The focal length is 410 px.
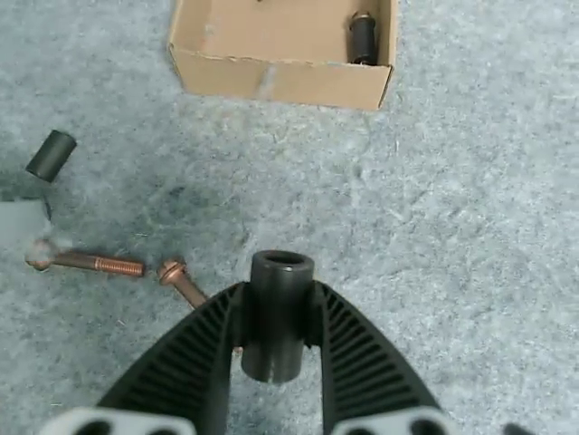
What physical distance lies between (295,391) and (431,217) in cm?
14.7

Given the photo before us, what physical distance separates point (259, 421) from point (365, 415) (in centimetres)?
18.9

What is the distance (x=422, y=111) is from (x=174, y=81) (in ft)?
0.635

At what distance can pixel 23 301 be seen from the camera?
26.7 centimetres

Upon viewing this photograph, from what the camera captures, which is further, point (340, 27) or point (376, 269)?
point (340, 27)

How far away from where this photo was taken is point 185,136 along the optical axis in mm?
304

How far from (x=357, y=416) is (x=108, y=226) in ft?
0.823

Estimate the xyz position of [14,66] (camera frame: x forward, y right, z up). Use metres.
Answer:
(0.324, -0.227, 0.120)

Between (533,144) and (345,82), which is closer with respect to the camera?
(345,82)

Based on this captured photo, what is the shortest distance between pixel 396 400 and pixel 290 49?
11.81 inches

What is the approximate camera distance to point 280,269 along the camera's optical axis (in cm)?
11.9

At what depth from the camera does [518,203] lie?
28.8 cm

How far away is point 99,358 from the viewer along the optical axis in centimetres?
25.7

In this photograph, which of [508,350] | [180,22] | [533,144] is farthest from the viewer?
[533,144]

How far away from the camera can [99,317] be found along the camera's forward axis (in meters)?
0.264

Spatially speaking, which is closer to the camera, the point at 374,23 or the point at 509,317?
the point at 509,317

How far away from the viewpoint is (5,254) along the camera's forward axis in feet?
0.908

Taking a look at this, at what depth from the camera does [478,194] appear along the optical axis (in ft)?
0.951

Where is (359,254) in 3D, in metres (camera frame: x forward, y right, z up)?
(0.276, 0.040, -0.025)

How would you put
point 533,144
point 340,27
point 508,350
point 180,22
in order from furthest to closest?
point 340,27 → point 533,144 → point 180,22 → point 508,350

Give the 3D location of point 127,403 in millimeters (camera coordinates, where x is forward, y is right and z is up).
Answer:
(77, -32, -35)

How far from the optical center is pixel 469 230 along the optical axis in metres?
0.281

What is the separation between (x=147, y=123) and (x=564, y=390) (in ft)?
1.090
